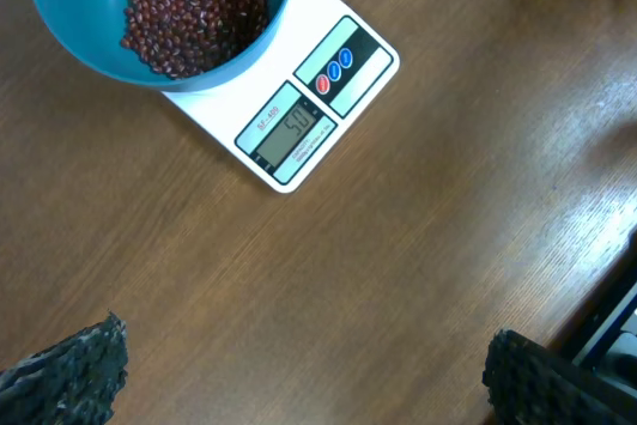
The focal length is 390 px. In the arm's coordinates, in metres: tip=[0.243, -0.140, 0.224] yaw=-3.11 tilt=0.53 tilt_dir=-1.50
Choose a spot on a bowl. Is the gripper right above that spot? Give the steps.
Bowl: at (85, 19)
Spot straight below the gripper: (317, 270)
Offset right in the image ≈ -0.163 m
Offset up in the image ≈ 0.176 m
Image right, in the arm's axes = (cos(yaw), sin(yaw)) = (cos(-3.11), sin(-3.11)) = (-1.000, -0.032)
Image up, in the arm's axes = (-sin(yaw), cos(yaw)) = (0.032, -1.000)
Move = offset right × image right + offset up × image up = -0.163 × (-1.000, -0.032) + 0.176 × (0.032, -1.000) = (0.169, -0.171) m
Target = tip + move = (0.243, -0.140) + (0.169, -0.171) = (0.412, -0.311) m
Length of the move = √(0.169² + (-0.171)²) = 0.240 m
Lined up (within 0.02 m)? 0.240 ≥ 0.02, so no
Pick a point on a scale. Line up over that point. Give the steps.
Scale: at (279, 114)
Spot straight below the gripper: (317, 270)
Offset right in the image ≈ -0.032 m
Offset up in the image ≈ 0.127 m
Image right, in the arm's axes = (cos(yaw), sin(yaw)) = (cos(-3.11), sin(-3.11)) = (-1.000, -0.032)
Image up, in the arm's axes = (-sin(yaw), cos(yaw)) = (0.032, -1.000)
Move = offset right × image right + offset up × image up = -0.032 × (-1.000, -0.032) + 0.127 × (0.032, -1.000) = (0.036, -0.126) m
Target = tip + move = (0.243, -0.140) + (0.036, -0.126) = (0.279, -0.266) m
Length of the move = √(0.036² + (-0.126)²) = 0.131 m
Already lined up (within 0.02 m)? 0.131 ≥ 0.02, so no
